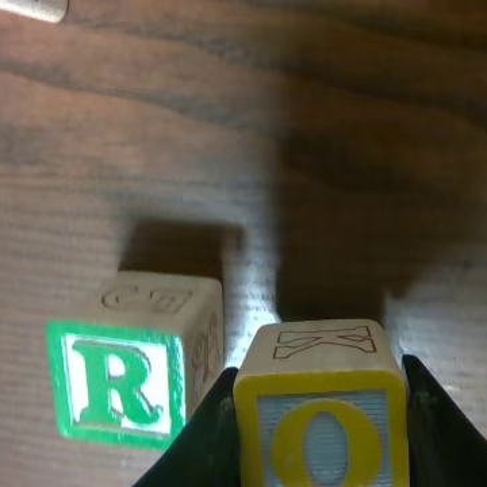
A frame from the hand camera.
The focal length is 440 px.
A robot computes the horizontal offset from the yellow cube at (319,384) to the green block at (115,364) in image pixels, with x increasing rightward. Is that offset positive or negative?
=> Negative.
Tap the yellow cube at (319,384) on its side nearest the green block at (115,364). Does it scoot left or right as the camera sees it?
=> Right.
